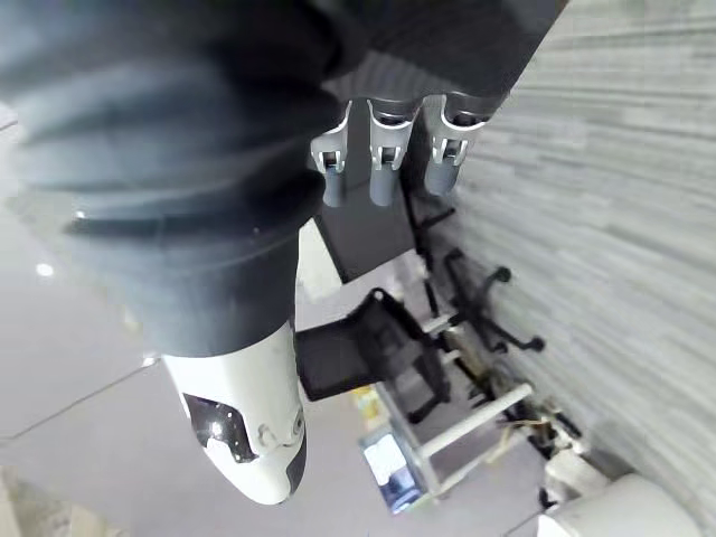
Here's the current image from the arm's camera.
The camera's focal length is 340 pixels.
### I want to know how far the spot at pixel (179, 27) is from the spot at pixel (114, 260). I need it in metres. Reply in plain English.
Straight-line distance, the spot at pixel (179, 27) to the spot at pixel (114, 260): 0.03m.

### Need depth of the spot at pixel (102, 267) from the camera. I need it in metres. Use a full sentence.
Judging by eye, the spot at pixel (102, 267) is 0.05m from the camera.

### Not the pixel distance, the real one: how far is the spot at pixel (555, 79) from the spot at pixel (254, 351) (metres)? Use a full sentence.
The distance of the spot at pixel (555, 79) from the spot at pixel (254, 351) is about 0.96m.

